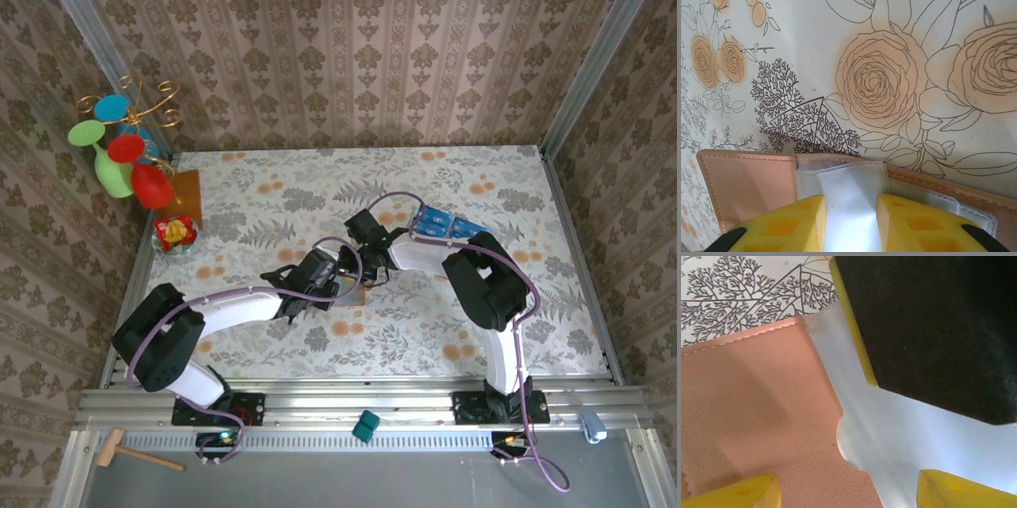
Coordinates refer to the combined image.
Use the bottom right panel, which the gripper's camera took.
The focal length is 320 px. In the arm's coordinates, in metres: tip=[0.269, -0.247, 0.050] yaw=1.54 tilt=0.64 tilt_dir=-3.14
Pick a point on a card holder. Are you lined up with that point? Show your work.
Card holder: pixel (734, 395)
Going straight down, the gripper lands at: (851, 472)
Error right in the image ≈ -0.037 m
Error up in the image ≈ 0.029 m
Image right, in the arm's axes = (cos(yaw), sin(yaw)) = (cos(1.54), sin(1.54)) = (0.031, 1.000)
Image up, in the arm's axes = (-sin(yaw), cos(yaw)) = (-1.000, 0.031)
Move = error right × image right + error up × image up = -0.037 × (0.031, 1.000) + 0.029 × (-1.000, 0.031) = (-0.030, -0.036) m
Target = tip + move = (0.269, -0.247) + (-0.030, -0.036) = (0.239, -0.283) m
Length of the move = √((-0.030)² + (-0.036)²) = 0.047 m
Lined up (within 0.02 m)? 0.047 ≥ 0.02, so no
